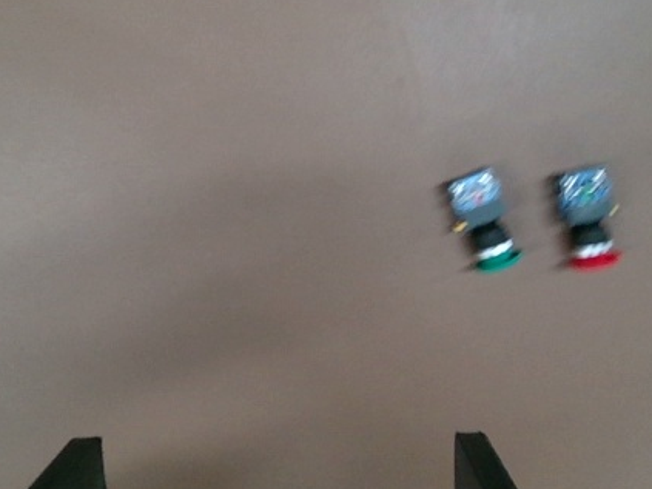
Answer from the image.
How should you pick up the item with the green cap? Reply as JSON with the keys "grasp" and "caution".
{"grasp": "close the jaws gently across the sides of its body", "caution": "avoid bumping the similar item beside it"}

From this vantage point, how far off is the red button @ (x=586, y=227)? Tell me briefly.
Somewhere near 18.2 inches.

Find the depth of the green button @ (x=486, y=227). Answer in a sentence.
It's roughly 18.4 inches from the lens.

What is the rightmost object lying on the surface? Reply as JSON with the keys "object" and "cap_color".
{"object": "push button switch", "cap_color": "red"}

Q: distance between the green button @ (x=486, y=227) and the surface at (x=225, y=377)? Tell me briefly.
Just about 10.2 inches.

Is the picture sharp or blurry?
The picture is somewhat blurry, with soft edges on the objects.

